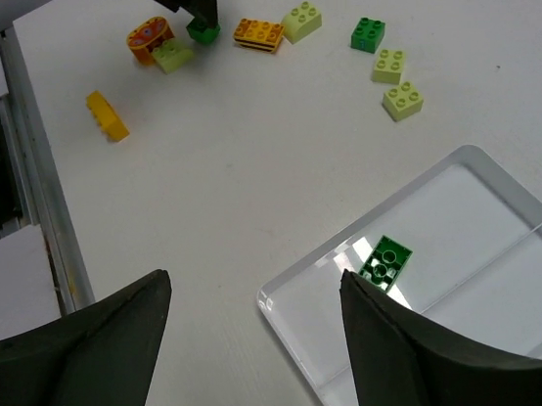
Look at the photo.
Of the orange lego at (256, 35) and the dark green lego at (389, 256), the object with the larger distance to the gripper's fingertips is the orange lego.
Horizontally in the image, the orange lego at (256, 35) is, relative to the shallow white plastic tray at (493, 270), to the left.
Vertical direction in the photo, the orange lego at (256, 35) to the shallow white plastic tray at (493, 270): down.
